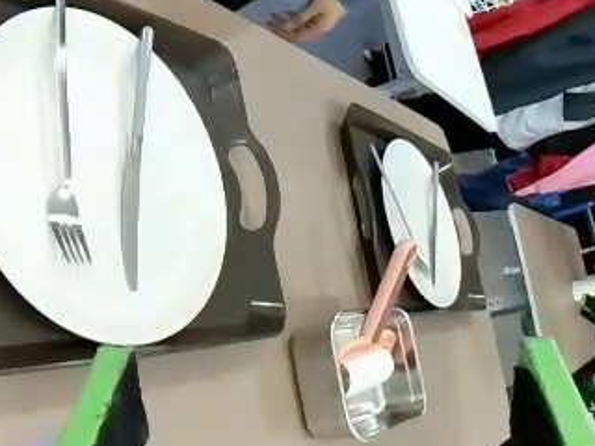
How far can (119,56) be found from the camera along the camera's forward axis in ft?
1.708

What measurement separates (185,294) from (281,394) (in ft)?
0.523

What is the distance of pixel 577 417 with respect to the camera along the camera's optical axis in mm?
111

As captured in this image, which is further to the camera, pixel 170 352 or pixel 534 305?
pixel 534 305

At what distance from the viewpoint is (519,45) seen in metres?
1.903

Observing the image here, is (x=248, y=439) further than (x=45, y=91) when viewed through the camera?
Yes

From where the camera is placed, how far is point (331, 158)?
829mm

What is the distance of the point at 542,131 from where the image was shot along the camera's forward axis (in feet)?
6.559

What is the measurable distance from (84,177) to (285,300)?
261 millimetres

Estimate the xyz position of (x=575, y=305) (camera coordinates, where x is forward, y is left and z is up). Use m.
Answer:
(2.510, -1.095, -0.340)

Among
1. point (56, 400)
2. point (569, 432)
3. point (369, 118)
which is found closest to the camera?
point (569, 432)

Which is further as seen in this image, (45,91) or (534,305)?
(534,305)

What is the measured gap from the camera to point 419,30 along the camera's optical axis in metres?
1.355

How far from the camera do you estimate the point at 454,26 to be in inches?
63.67

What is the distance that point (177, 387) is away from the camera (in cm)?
50.8

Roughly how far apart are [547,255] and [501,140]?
50.5cm

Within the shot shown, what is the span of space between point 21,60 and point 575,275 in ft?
8.507

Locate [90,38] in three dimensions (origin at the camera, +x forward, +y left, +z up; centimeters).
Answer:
(49.5, 16.2, 14.2)

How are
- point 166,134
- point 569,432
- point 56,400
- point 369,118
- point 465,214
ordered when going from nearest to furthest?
point 569,432 < point 56,400 < point 166,134 < point 369,118 < point 465,214

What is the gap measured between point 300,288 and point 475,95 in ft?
3.498

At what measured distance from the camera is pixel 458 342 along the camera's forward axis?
1025 mm

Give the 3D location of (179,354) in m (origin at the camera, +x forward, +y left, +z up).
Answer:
(0.519, 0.093, -0.103)

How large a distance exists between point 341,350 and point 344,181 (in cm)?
27.6
